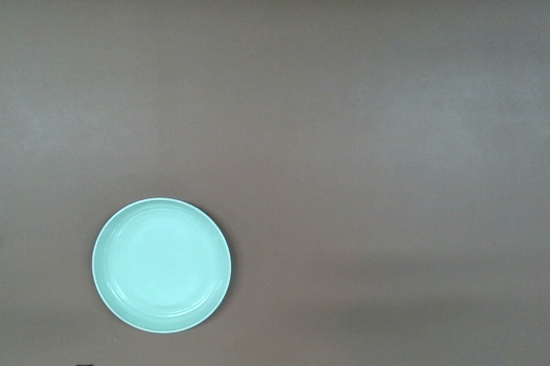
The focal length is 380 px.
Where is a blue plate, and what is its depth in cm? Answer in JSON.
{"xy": [160, 260], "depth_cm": 56.4}
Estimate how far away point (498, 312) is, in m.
0.587
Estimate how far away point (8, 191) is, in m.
0.552
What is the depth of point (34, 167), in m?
0.547
